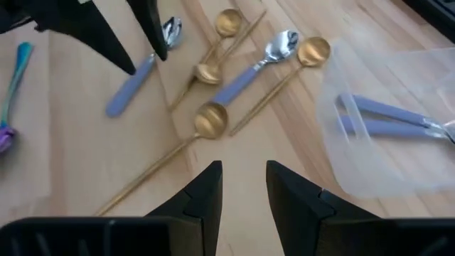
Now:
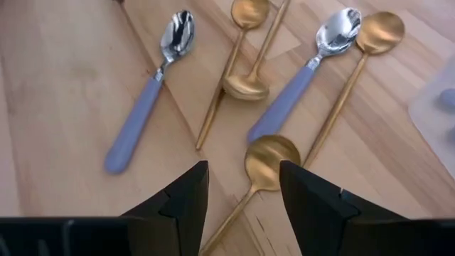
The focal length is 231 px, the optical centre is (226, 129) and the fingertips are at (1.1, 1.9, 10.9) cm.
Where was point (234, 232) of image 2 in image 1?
[177, 158]
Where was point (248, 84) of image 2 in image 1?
[210, 72]
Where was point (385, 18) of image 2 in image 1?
[317, 42]
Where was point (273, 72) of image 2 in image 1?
[232, 67]
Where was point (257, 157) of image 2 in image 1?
[202, 115]
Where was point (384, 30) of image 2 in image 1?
[316, 50]
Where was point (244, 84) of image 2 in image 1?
[207, 72]
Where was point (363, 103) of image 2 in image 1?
[288, 97]
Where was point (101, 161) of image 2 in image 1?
[104, 109]
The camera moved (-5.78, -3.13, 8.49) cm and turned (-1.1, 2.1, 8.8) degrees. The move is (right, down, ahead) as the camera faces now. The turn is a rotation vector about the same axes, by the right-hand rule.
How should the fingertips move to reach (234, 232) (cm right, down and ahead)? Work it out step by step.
Same point in image 1: (177, 158)
Lens distortion: small
With the camera's turn undone = (177, 158) rotated by (1.1, -2.1, -8.8) degrees = (173, 162)
Disparity in y = 162 - 232 = -70 px
Pixels from centre = 162 - 129 = 33 px
Depth = (focal length * move down - pixels from centre * move ahead) / disparity = (231 * (-3.13) - 33 * 8.49) / (-70) = (-723.03 - 280.17) / (-70) = -1003.2 / (-70) = 14.3 cm
Right of the camera = (x - centre x) * depth / focal length = (234 - 226) * 14.3 / 231 = 0.5 cm
Down from the camera = (y - centre y) * depth / focal length = (232 - 129) * 14.3 / 231 = 6.4 cm
From the fingertips = (right, down, depth) - fingertips = (0.5, 6.4, 14.3) - (1.1, 1.9, 10.9) = (-0.6, 4.5, 3.4) cm
Between the fingers? no
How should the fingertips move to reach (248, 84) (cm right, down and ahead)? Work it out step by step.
Same point in image 1: (210, 72)
Lens distortion: small
With the camera's turn undone = (210, 72) rotated by (1.1, -2.1, -8.8) degrees = (192, 71)
Disparity in x = 192 - 248 = -56 px
Pixels from centre = 192 - 226 = -34 px
Depth = (focal length * move right - pixels from centre * move ahead) / disparity = (231 * (-5.78) - (-34) * 8.49) / (-56) = (-1335.18 - (-288.66)) / (-56) = -1046.52 / (-56) = 18.7 cm
Right of the camera = (x - centre x) * depth / focal length = (248 - 226) * 18.7 / 231 = 1.8 cm
Down from the camera = (y - centre y) * depth / focal length = (84 - 129) * 18.7 / 231 = -3.6 cm
From the fingertips = (right, down, depth) - fingertips = (1.8, -3.6, 18.7) - (1.1, 1.9, 10.9) = (0.7, -5.5, 7.8) cm
Between the fingers? no
